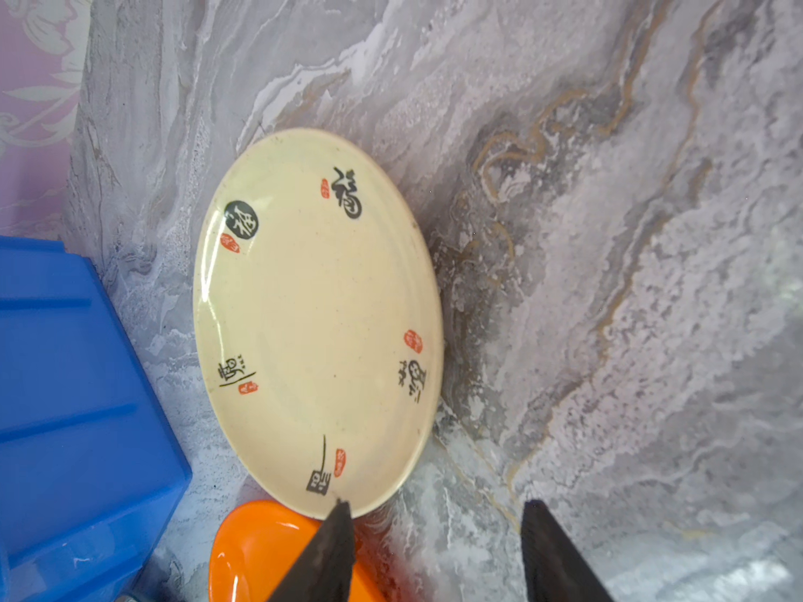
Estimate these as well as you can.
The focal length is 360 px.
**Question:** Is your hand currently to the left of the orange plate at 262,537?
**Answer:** No.

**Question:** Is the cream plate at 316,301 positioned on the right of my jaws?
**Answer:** No.

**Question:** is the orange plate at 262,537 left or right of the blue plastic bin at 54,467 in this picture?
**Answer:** right

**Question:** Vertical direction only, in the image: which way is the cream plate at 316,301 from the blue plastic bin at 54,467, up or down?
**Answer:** up

